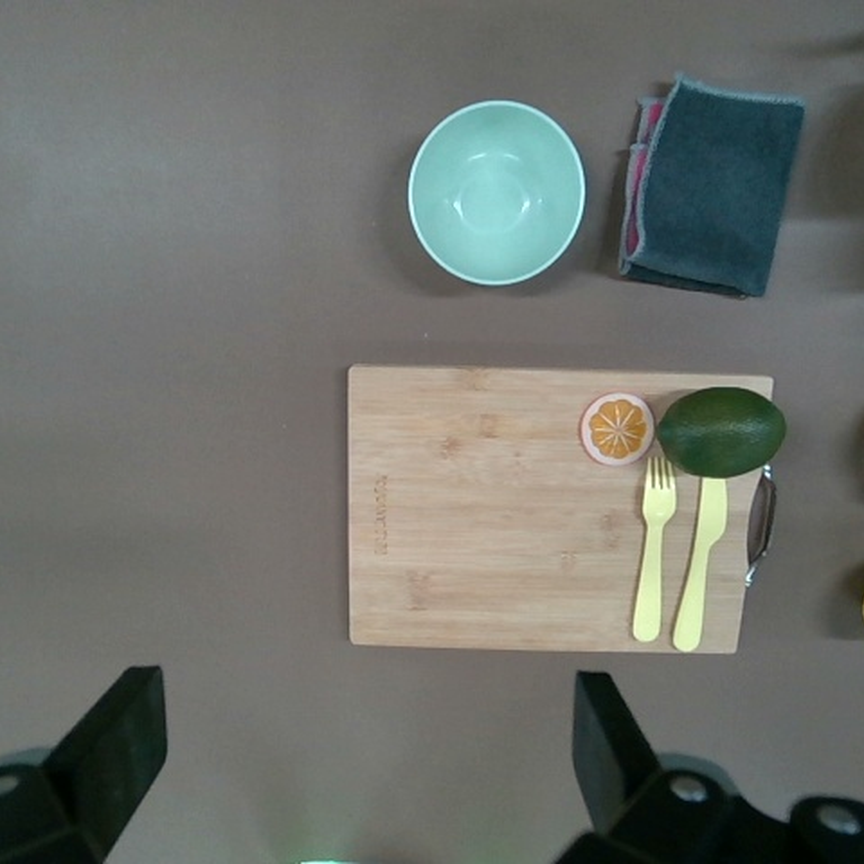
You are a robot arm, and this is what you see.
Query: What's the approach distance from the fingertips to the orange slice? Roughly is fine.
Result: Roughly 38 centimetres.
Query: Does reaching the cutting board located at (495,539) mean moving the hand left or right?
Result: Right.
Query: gripper pushed 30 centimetres where it points... still short of the cutting board located at (495,539)? True or false?
Result: True.
Query: Horizontal alignment with the orange slice requires moving which way, left or right?
Result: Right.
